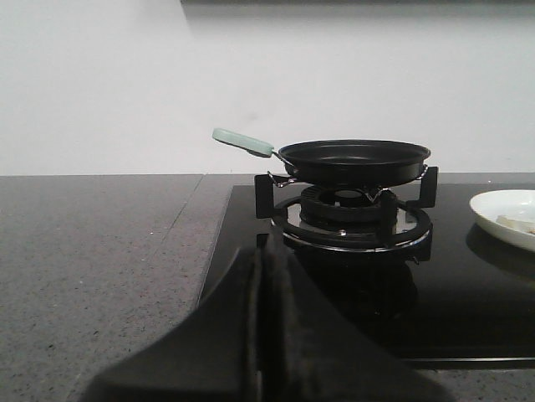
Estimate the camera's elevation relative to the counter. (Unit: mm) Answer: 175 mm
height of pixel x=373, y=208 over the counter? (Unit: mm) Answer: 38 mm
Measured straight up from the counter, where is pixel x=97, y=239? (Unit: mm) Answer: 0 mm
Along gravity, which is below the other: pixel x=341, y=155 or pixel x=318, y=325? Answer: pixel x=341, y=155
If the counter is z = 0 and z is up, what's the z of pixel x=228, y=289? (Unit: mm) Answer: 126 mm
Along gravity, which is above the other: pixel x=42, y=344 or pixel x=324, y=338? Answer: pixel x=324, y=338
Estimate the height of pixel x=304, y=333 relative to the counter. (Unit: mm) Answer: 129 mm
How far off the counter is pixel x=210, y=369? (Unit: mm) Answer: 133 mm
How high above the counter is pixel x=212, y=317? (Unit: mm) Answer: 128 mm
